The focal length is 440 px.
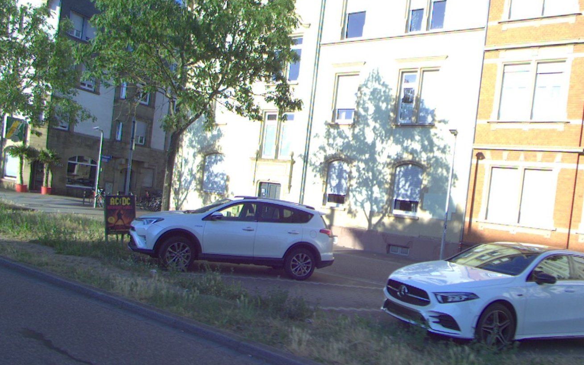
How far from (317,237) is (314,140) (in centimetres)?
1074

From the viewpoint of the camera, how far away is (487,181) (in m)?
15.5

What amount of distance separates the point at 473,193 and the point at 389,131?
4.27m

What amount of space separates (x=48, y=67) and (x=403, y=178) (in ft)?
50.4

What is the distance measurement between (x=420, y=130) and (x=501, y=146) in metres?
3.23

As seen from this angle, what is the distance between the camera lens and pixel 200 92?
39.4ft

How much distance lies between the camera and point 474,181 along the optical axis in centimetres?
1573

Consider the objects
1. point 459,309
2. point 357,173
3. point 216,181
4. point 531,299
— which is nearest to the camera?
point 459,309

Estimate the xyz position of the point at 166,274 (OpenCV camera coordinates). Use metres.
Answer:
(-2.23, 1.60, 8.03)

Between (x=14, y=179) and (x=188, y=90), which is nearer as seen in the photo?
(x=188, y=90)

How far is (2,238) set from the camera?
1050 centimetres

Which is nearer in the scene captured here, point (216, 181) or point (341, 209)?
point (341, 209)

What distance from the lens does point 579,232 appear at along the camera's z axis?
1366cm

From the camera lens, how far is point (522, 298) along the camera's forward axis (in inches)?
216

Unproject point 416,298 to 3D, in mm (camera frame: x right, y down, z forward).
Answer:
(1652, 1479, 5657)

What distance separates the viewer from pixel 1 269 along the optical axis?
24.9ft

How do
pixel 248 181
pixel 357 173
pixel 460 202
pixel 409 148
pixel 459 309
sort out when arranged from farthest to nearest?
pixel 248 181 → pixel 357 173 → pixel 409 148 → pixel 460 202 → pixel 459 309

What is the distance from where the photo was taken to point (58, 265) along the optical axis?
7.71 m

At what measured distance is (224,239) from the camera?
9259 millimetres

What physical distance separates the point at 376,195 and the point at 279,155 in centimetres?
545

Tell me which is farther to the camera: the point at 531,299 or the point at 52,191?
the point at 52,191

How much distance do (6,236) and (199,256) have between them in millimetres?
5095

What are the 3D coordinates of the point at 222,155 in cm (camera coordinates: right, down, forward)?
(-363, -133, 2393)
